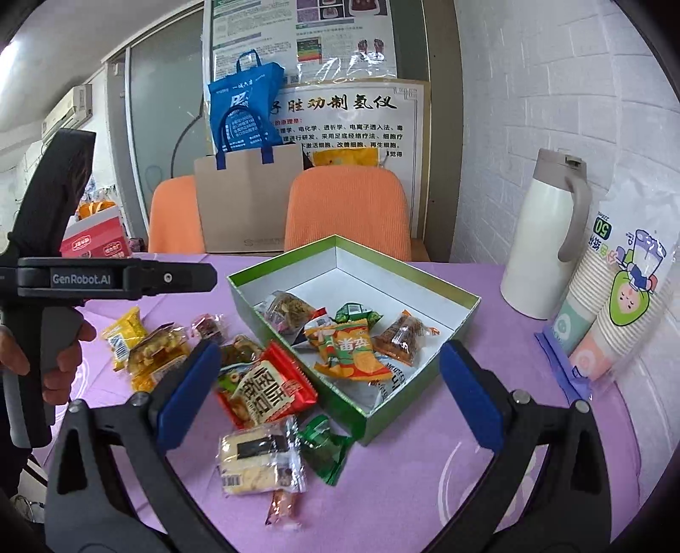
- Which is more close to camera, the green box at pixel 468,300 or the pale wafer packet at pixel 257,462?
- the pale wafer packet
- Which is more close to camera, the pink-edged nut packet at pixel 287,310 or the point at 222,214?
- the pink-edged nut packet at pixel 287,310
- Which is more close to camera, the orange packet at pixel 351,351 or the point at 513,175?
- the orange packet at pixel 351,351
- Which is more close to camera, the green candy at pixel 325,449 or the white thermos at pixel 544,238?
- the green candy
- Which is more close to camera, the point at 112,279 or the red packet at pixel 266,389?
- the point at 112,279
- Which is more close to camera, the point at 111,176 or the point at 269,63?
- the point at 269,63
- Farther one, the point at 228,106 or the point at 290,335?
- the point at 228,106
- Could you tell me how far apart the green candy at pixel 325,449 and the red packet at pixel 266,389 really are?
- ~3.3 inches
